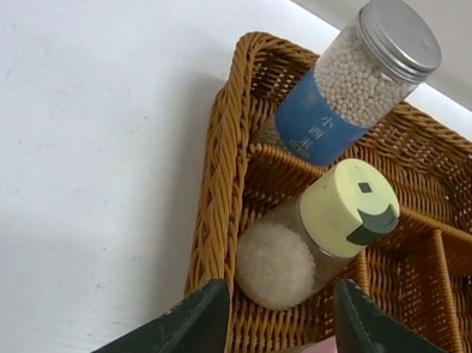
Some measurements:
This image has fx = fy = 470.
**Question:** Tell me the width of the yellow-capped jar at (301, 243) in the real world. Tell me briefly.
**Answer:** Something like 2.0 in.

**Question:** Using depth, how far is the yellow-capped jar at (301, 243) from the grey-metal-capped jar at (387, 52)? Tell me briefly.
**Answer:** Straight line: 4.7 in.

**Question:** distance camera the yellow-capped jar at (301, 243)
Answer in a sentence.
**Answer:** It's 10.5 in away.

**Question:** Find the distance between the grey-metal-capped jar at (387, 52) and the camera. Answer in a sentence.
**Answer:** The depth is 10.5 in.

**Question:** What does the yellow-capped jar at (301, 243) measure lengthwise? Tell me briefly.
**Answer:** About 4.5 in.

